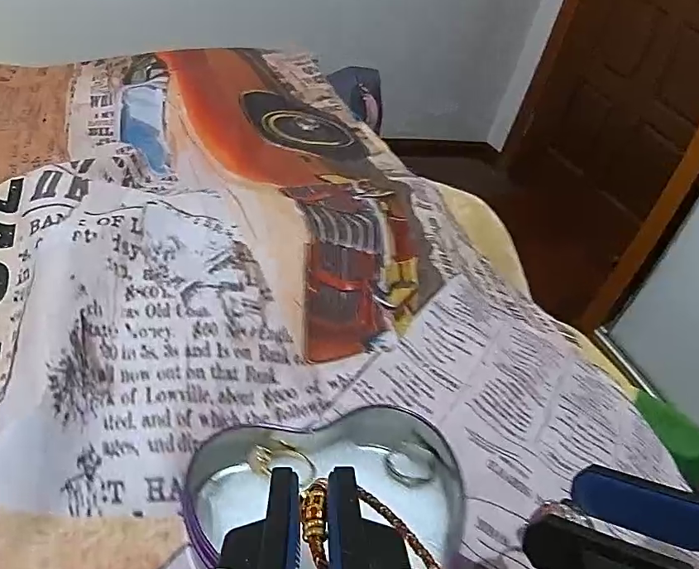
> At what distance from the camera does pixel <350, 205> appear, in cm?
~38 cm
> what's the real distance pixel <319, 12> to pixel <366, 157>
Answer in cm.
~104 cm
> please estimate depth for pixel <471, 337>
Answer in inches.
~11 in
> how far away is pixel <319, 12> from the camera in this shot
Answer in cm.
~135 cm
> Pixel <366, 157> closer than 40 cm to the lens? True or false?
false
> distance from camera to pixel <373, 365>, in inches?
~10 in
